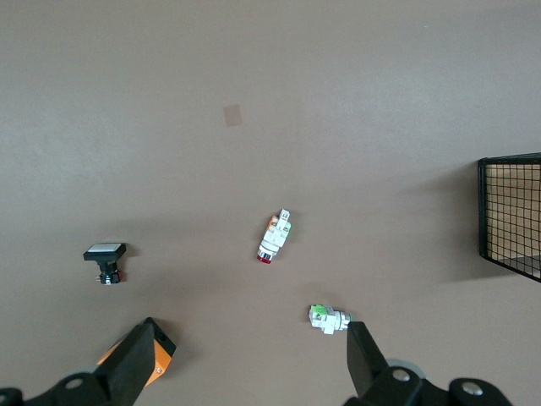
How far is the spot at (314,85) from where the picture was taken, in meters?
0.477 meters
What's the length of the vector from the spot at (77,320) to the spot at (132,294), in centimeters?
10.0 centimeters
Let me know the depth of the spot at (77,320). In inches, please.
20.5 inches
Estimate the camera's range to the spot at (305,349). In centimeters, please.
53.6 centimeters
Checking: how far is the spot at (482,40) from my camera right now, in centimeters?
47.3 centimeters
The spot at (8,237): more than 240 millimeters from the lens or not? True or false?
true
